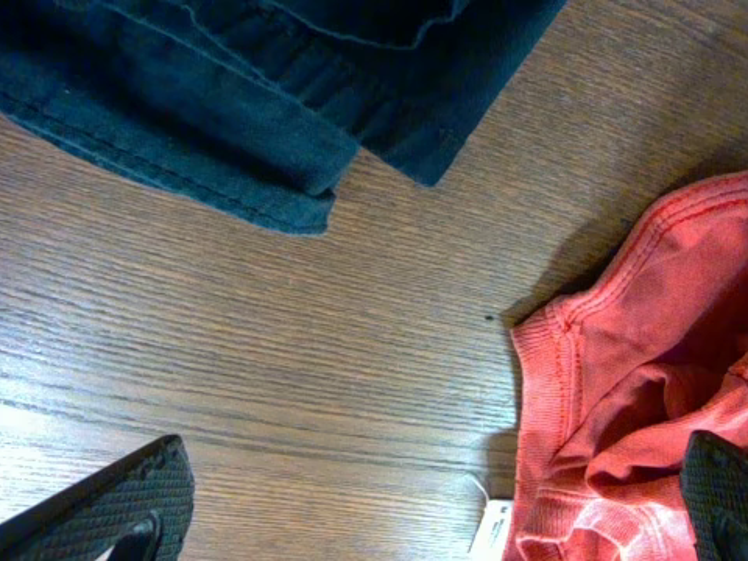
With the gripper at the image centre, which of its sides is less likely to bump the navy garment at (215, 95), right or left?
right
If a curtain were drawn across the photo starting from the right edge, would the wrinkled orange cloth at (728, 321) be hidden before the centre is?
yes
